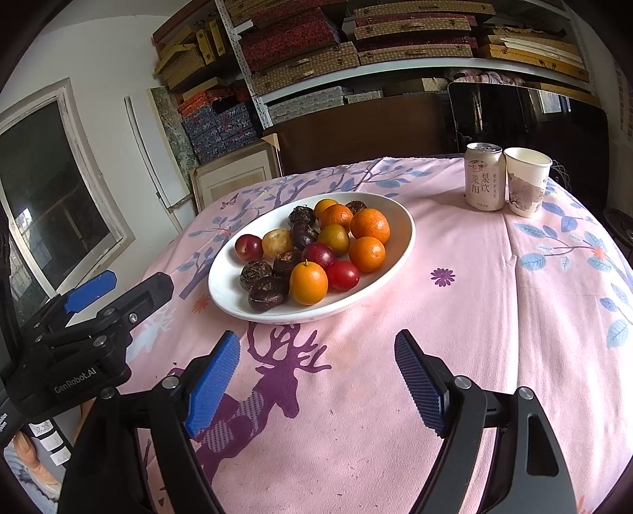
From this photo, how wide is the smooth orange fruit seen at [368, 254] (meters)? Close to 0.036 m.
How far away from the viewer does the yellow fruit seen at [335, 236] sit (meters)? 0.271 m from the camera.
Estimate how far from the lens the smooth orange fruit seen at [368, 254] is. (in meters) The camera is 0.233 m from the smooth orange fruit seen at [368, 254].
What's the camera depth reading for the drink can (meters)? Its depth is about 0.238 m.
